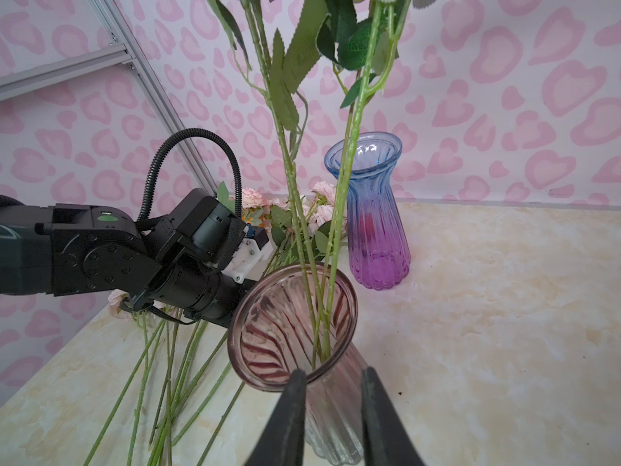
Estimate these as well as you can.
Q1. I need to point straight at the green stem @ (200, 405). How much left/right, how much up/down? In mm, please.
A1. Left: 186 mm, then down: 288 mm

Q2. what's the forward distance to the green stem @ (200, 405) from the fingertips along the gripper's pointing direction
In mm, please.
A2. 172 mm

